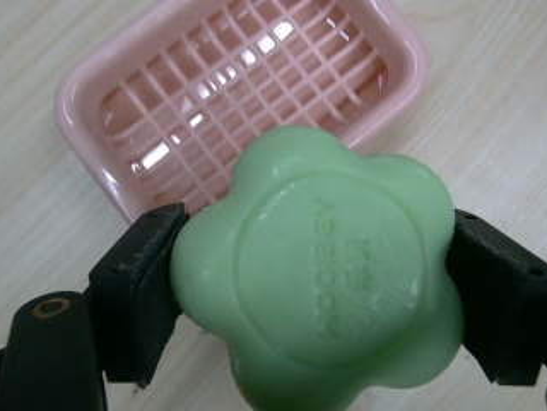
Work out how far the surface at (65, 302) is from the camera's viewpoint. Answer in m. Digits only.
0.066
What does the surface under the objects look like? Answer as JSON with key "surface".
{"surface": "light wood grain"}
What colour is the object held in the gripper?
The held object is light green.
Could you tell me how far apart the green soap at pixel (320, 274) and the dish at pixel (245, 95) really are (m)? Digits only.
0.106
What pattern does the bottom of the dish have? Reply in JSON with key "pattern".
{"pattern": "grid"}
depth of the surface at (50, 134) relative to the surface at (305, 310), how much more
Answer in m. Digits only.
0.088
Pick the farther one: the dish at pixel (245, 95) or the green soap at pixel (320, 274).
dish
